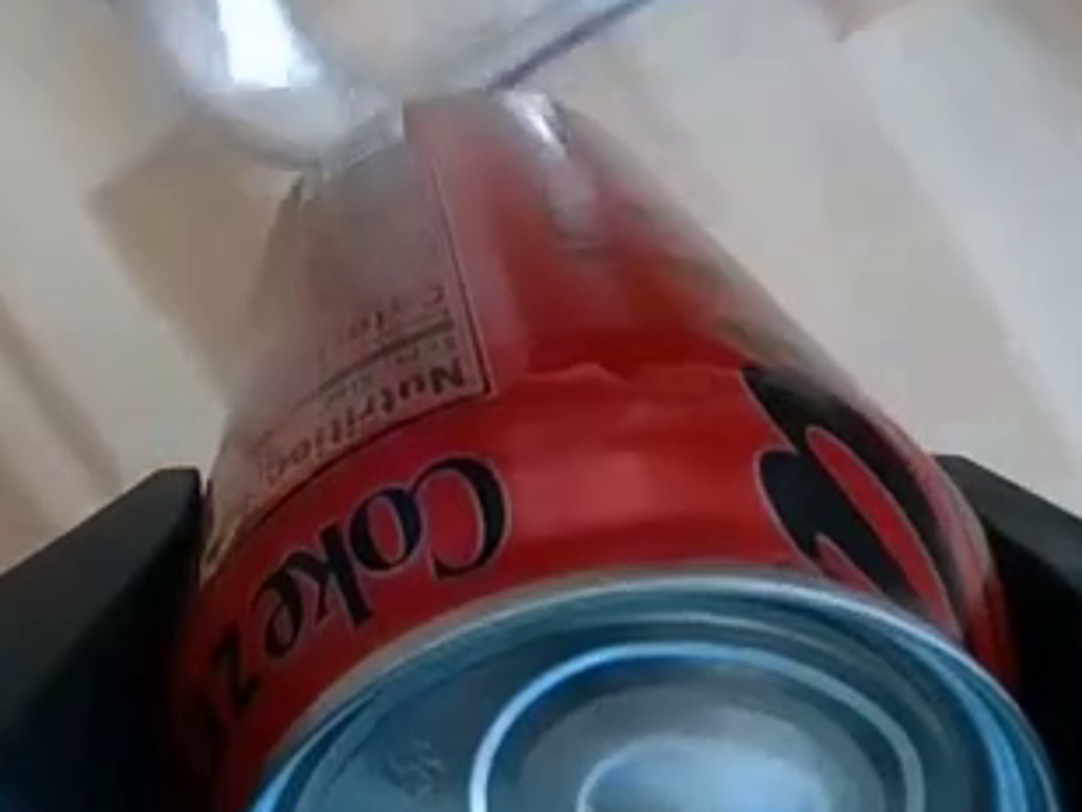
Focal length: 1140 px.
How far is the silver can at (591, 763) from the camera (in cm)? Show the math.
True size: about 4.6 cm
Endpoints: (281, 763), (1045, 763)
Apparent size = 1045 - 281 = 764 px
Distance = focal length * true size / apparent size = 1140 * 4.6 / 764 = 6.9 cm
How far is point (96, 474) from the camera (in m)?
0.297
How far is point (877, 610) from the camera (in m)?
0.066
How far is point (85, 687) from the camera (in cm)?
7.4
